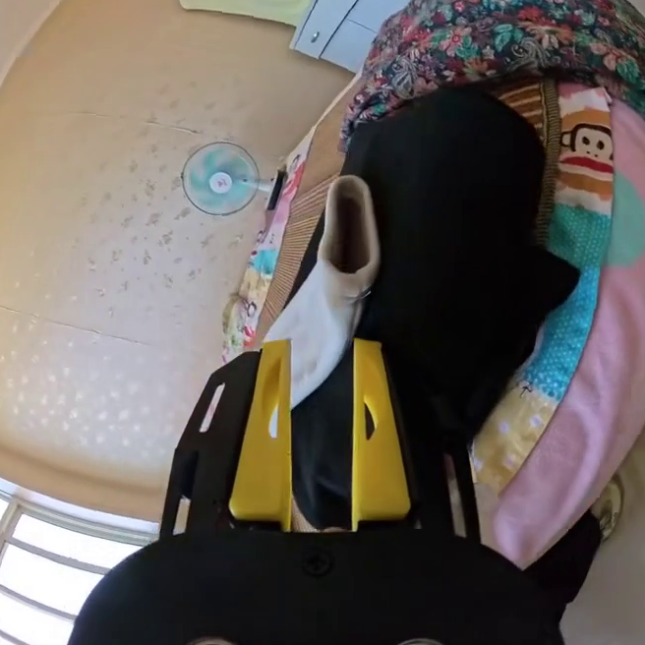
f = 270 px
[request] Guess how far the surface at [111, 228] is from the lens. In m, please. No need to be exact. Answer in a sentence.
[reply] Its depth is about 1.3 m.
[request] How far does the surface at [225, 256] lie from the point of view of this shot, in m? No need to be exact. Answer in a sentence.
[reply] I'd say 1.6 m.
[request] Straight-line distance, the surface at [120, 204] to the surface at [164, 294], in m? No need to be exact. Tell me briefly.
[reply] Estimated: 0.6 m.
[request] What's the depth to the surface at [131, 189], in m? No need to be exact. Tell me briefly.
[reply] About 1.3 m from the camera.
